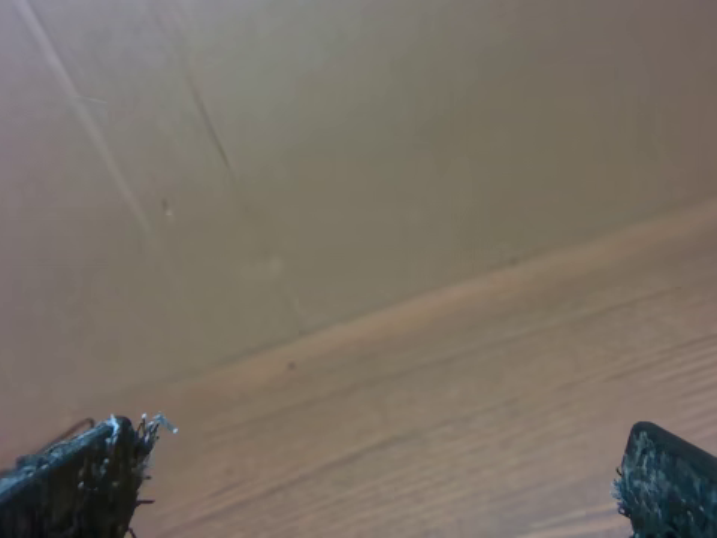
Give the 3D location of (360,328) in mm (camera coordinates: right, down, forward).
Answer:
(4, 77, 635)

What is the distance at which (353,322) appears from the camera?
25.86 inches

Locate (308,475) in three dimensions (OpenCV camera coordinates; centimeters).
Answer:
(-4.2, 17.8, 42.1)

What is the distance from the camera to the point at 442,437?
0.40 metres

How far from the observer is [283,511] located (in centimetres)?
39.6

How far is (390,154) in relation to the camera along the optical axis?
592 mm

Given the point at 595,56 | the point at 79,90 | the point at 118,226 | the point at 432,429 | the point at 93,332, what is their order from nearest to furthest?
the point at 432,429 < the point at 595,56 < the point at 79,90 < the point at 118,226 < the point at 93,332

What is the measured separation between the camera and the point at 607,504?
288mm

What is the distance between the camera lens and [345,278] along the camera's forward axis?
0.65m

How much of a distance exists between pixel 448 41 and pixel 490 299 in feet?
0.99

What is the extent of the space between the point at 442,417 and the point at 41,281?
0.58 m

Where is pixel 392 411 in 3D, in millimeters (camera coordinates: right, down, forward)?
(32, 134, 454)

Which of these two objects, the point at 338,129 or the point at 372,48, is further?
the point at 338,129

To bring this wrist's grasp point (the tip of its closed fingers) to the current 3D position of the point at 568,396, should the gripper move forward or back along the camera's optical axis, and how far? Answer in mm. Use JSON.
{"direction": "forward", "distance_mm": 285}

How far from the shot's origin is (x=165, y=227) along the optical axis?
25.30 inches

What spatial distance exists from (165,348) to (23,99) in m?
0.35

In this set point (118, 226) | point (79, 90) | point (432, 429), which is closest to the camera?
point (432, 429)

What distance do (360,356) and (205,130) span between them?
12.94 inches

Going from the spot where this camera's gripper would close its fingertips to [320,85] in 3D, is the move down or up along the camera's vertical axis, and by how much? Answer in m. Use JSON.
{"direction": "up", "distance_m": 0.248}

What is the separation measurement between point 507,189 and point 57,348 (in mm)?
662

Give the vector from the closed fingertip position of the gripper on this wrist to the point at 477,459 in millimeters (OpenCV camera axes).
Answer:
(84, 110, 267)

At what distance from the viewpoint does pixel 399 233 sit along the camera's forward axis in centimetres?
62.7

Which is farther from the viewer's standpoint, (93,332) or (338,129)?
(93,332)

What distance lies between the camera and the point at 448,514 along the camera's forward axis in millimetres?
330

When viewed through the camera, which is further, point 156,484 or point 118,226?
point 118,226

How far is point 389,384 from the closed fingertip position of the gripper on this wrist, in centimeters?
40.9

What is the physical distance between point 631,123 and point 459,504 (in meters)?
0.49
